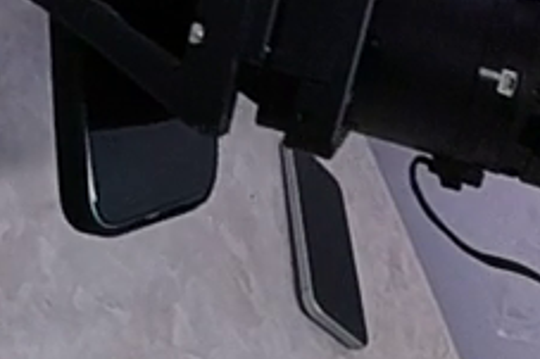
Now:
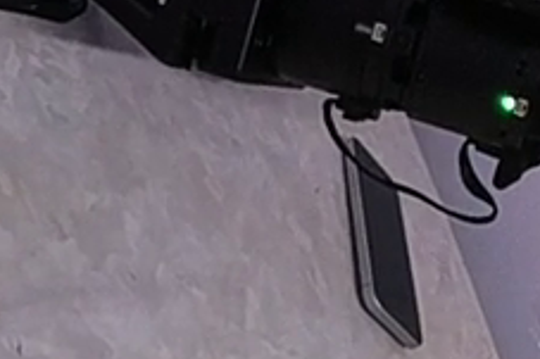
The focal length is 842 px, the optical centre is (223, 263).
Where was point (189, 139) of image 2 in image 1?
hidden
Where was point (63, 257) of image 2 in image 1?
out of view
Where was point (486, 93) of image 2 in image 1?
moved
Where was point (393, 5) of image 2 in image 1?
moved
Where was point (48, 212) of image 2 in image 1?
out of view
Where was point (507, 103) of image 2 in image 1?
moved
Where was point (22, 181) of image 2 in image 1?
out of view
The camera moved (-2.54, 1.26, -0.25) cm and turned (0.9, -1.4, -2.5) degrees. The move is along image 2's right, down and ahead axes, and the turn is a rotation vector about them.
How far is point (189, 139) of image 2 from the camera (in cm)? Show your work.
Same point in image 1: hidden, so can't triangulate
Depth ≈ 40.7 cm
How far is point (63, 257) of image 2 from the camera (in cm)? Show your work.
Same point in image 1: out of view, so can't triangulate
Depth ≈ 29.9 cm
